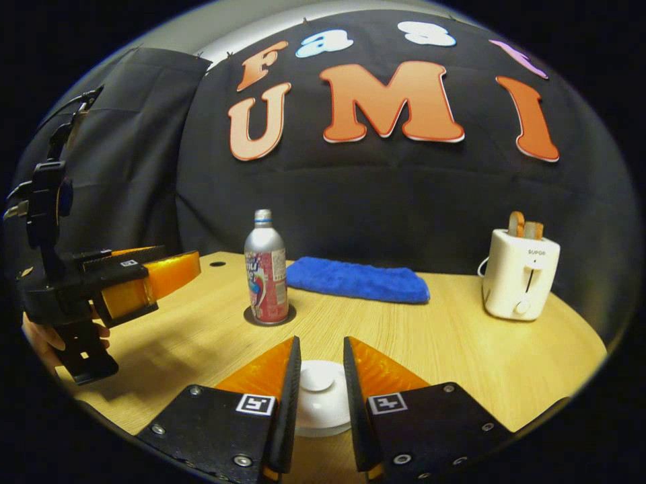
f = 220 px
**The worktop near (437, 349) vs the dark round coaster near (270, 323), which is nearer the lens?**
worktop

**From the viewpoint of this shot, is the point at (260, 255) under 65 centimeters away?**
Yes.

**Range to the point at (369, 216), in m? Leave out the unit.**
0.637

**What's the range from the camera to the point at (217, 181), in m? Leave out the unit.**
0.884

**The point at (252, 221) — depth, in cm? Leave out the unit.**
83.6

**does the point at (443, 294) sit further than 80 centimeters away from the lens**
No.

